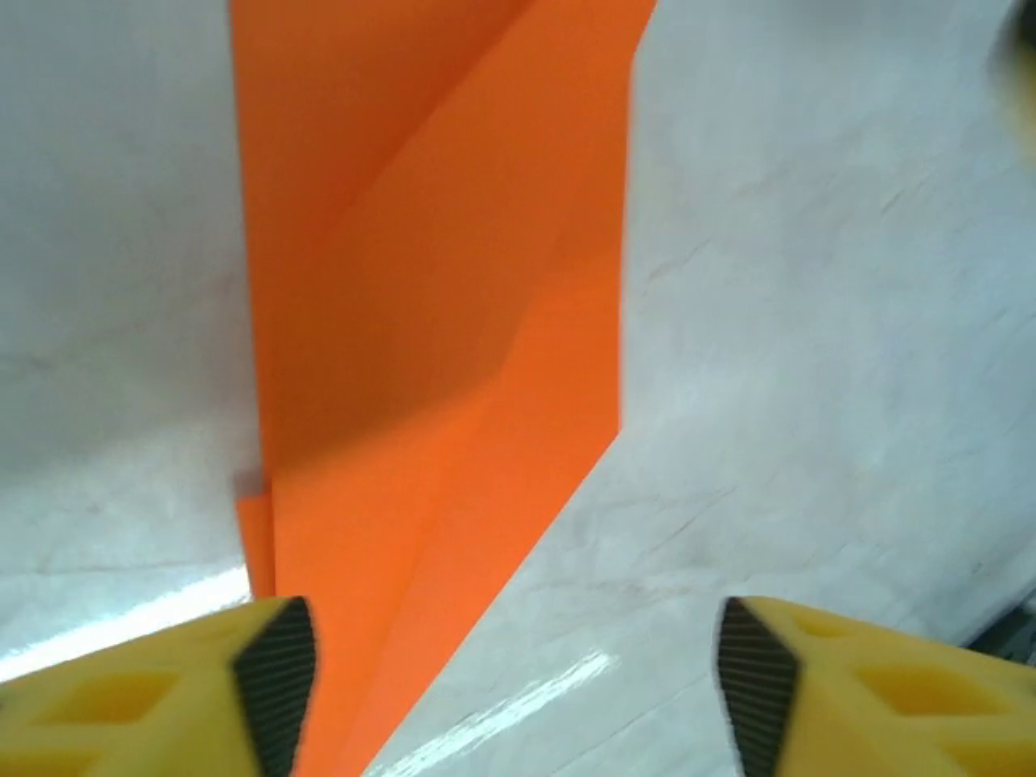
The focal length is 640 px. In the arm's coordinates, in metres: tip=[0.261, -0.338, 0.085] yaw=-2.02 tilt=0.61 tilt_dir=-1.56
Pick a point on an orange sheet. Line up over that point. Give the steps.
Orange sheet: pixel (433, 144)
Where the gripper would land: (359, 495)
Offset right in the picture ~ 0.020 m
Offset up in the picture ~ 0.080 m
Picture right, in the arm's axes = (cos(yaw), sin(yaw)) = (cos(-2.02), sin(-2.02)) = (-0.434, -0.901)
Picture up, in the arm's axes = (-sin(yaw), cos(yaw)) = (0.901, -0.434)
Move = offset right * picture right + offset up * picture up = 0.020 * (-0.434, -0.901) + 0.080 * (0.901, -0.434) = (0.063, -0.053) m
New position = tip + move = (0.261, -0.338) + (0.063, -0.053) = (0.324, -0.391) m
Length of the move = sqrt(0.063**2 + (-0.053)**2) = 0.082 m
Already lined up (within 0.02 m)? 0.082 >= 0.02, so no
